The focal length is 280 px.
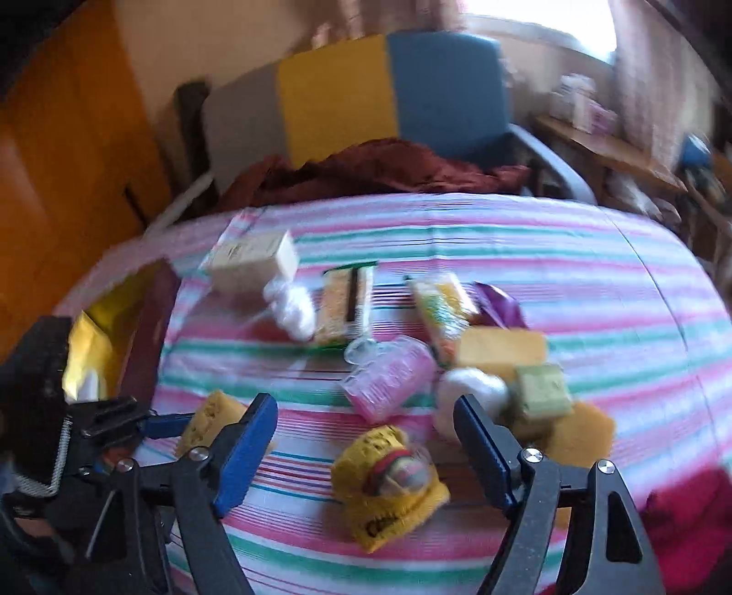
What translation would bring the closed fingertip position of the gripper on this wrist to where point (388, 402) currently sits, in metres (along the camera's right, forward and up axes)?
(0.015, 0.058, -0.020)

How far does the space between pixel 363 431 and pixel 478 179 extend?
492 mm

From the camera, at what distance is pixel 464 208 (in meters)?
0.37

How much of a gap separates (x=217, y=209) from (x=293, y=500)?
0.66 metres

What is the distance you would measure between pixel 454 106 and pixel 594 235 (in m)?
0.65

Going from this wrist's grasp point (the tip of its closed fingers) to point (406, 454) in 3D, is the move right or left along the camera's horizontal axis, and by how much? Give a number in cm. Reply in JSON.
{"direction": "right", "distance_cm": 2.2}

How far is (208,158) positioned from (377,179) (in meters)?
0.88

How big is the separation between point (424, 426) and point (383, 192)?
1.326 ft

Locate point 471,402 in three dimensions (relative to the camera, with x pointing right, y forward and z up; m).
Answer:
(0.043, 0.104, -0.033)

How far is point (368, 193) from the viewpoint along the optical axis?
0.47 metres

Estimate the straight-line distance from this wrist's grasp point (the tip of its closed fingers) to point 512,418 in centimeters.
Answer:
8.0

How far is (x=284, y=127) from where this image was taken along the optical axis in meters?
0.77

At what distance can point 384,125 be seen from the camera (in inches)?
28.75

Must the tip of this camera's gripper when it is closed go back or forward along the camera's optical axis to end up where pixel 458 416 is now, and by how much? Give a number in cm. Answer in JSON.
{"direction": "back", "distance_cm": 2.2}

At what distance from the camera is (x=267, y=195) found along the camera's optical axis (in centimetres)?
54.6

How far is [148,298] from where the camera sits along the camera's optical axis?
0.28m

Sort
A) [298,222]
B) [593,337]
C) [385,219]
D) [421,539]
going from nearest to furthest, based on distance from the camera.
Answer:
[421,539] < [593,337] < [385,219] < [298,222]

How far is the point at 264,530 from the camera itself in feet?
0.50

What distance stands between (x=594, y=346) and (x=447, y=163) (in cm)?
50.9

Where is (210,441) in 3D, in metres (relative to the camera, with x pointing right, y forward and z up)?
(-0.103, 0.156, -0.081)

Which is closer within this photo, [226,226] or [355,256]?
[355,256]

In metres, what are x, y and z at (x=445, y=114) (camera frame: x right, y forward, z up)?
(0.250, 0.672, 0.636)

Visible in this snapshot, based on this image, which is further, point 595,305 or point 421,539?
point 595,305

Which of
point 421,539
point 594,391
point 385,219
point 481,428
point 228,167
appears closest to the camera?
point 481,428

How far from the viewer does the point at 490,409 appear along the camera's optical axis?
0.14 m

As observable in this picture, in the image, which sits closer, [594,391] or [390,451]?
[390,451]

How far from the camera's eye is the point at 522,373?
0.433ft
